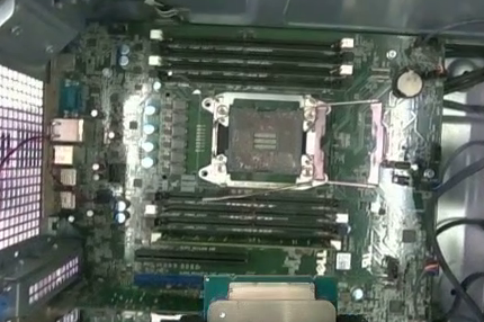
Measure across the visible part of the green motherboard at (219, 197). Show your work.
Real span ≈ 28.6 cm
Edge pixels: (55, 197), (413, 197)
Apparent span = 413 − 55 = 358 px
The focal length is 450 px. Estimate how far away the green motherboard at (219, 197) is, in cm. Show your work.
Distance from the camera = focal length × real span ÷ apparent span = 450 × 28.6 ÷ 358 = 35.9 cm
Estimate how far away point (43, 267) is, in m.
0.290
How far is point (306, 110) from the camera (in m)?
0.356
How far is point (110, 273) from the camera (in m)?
0.362
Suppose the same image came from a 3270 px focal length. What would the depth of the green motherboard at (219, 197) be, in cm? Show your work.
Distance from the camera = focal length × real span ÷ apparent span = 3270 × 28.6 ÷ 358 = 261.2 cm
